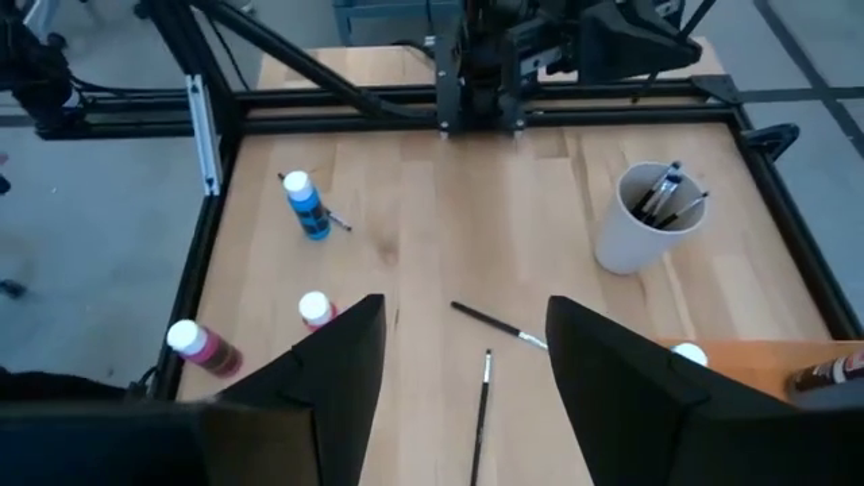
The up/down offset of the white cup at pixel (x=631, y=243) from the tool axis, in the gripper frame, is 106 millimetres down.
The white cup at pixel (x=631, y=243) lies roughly 393 millimetres from the fingertips.
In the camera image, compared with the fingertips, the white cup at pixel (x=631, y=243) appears higher.
